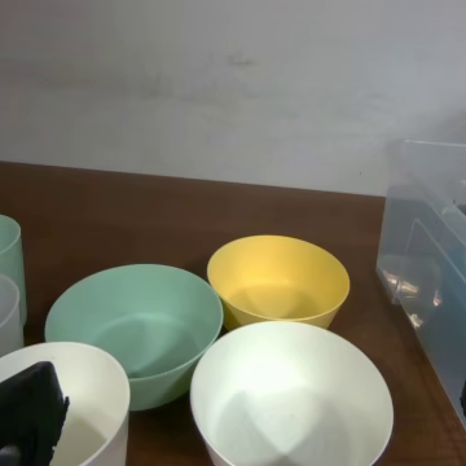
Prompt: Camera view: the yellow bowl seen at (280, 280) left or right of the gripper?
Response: right

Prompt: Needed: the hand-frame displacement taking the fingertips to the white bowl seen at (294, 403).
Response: right: 19 millimetres; down: 160 millimetres; forward: 138 millimetres

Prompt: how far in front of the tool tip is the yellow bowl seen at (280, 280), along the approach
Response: 277 millimetres

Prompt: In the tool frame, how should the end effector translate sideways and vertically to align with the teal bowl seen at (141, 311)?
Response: left: 105 millimetres; down: 139 millimetres

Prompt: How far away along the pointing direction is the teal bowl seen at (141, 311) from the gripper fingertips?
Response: 214 millimetres

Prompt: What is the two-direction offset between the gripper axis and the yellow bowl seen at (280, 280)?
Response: right: 12 millimetres; down: 148 millimetres

